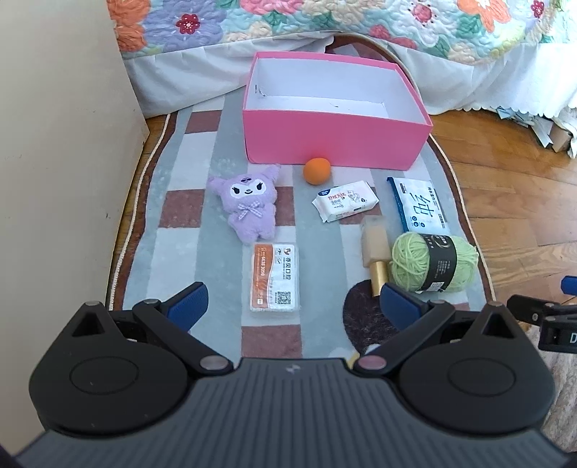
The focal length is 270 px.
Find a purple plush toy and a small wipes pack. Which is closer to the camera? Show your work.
Purple plush toy: at (247, 195), depth: about 36.0 cm
Small wipes pack: at (275, 262), depth: about 32.1 cm
Comparison: 32.1 < 36.0
Closer: small wipes pack
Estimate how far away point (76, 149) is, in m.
0.251
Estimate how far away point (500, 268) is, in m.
0.367
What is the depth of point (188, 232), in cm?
37.0
